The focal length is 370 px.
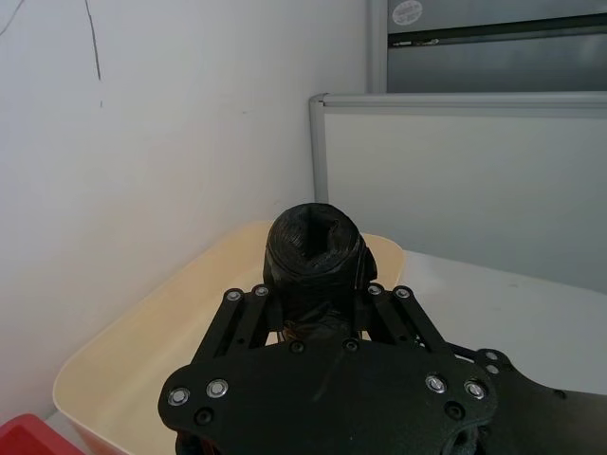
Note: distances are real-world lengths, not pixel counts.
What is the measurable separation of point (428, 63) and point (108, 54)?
57.2cm

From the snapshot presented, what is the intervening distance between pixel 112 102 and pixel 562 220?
2.024 ft

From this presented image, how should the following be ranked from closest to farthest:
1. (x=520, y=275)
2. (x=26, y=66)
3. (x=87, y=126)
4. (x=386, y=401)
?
(x=386, y=401) < (x=26, y=66) < (x=87, y=126) < (x=520, y=275)

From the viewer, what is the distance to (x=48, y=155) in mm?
342

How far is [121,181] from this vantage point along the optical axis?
41.0 centimetres

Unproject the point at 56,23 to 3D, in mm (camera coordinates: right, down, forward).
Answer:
(-208, -174, 313)

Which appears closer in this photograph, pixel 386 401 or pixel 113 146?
pixel 386 401

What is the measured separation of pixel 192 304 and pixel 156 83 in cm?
28.1

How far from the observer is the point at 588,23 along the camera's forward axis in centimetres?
58.1

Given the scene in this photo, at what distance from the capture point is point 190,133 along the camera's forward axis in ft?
1.519

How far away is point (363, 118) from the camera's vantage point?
0.623m

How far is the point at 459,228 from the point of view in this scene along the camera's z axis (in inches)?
24.99

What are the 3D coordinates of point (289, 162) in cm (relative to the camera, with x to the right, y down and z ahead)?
(-2.2, -11.6, 65.5)

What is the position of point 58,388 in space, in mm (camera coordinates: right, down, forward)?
(-228, 149, 345)

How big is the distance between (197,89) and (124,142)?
0.378ft

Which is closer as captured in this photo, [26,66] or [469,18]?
[26,66]

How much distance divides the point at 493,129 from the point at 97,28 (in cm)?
50.9

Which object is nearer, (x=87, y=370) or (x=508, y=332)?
(x=87, y=370)

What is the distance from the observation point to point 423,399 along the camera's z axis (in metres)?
0.098

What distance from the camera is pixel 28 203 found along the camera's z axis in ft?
1.128

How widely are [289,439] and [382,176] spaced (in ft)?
1.981

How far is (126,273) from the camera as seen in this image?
45.3 centimetres

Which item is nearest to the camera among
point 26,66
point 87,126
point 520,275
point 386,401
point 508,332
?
point 386,401
